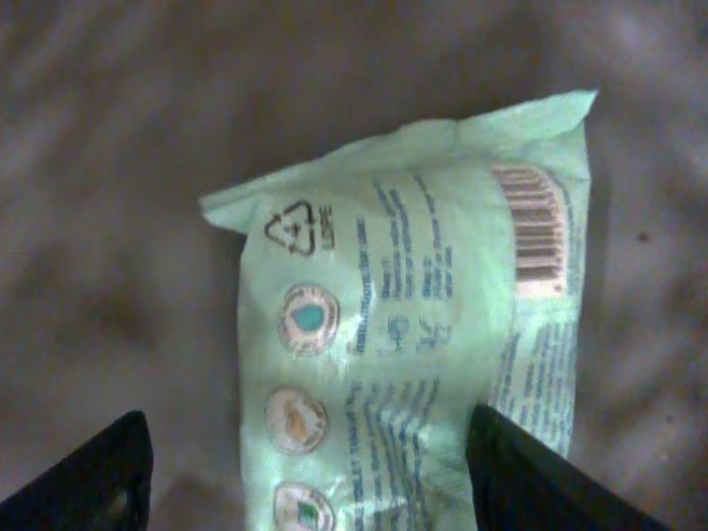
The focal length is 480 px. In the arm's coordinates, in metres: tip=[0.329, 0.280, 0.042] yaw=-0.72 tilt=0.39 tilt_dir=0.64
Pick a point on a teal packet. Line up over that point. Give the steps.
Teal packet: pixel (410, 275)
Spot straight below the gripper: (308, 435)
Error right in the image ≈ 0.018 m
Error up in the image ≈ 0.033 m
Image right, in the arm's axes = (cos(yaw), sin(yaw)) = (cos(-0.72), sin(-0.72)) = (0.752, -0.659)
Image up, in the arm's axes = (-sin(yaw), cos(yaw)) = (0.659, 0.752)
Move = error right * image right + error up * image up = 0.018 * (0.752, -0.659) + 0.033 * (0.659, 0.752) = (0.035, 0.013) m
Goal = tip + move = (0.329, 0.280) + (0.035, 0.013) = (0.364, 0.293) m
Length of the move = sqrt(0.035^2 + 0.013^2) = 0.037 m
Lined up before moving (within 0.02 m)? 0.037 >= 0.02, so no
